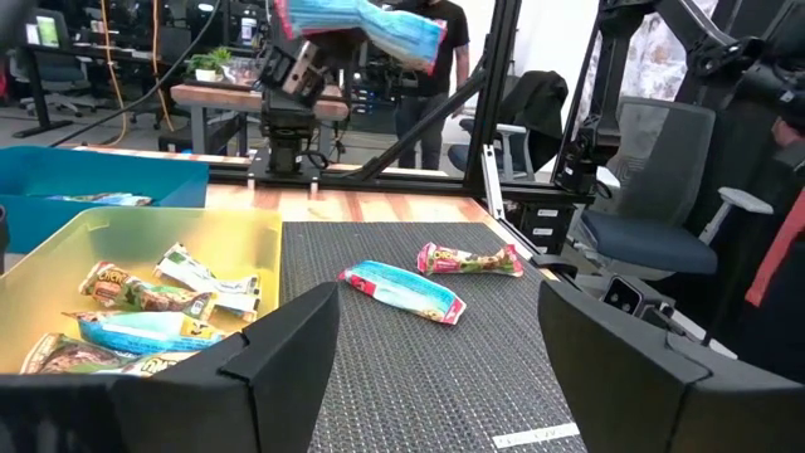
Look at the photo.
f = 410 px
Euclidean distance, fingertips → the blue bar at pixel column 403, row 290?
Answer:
~31.8 cm
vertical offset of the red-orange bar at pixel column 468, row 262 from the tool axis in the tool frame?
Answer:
down 15.1 cm
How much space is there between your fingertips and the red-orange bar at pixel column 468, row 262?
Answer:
~39.5 cm
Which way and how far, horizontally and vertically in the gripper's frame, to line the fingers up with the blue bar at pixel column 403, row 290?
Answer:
left 1.3 cm / down 14.7 cm
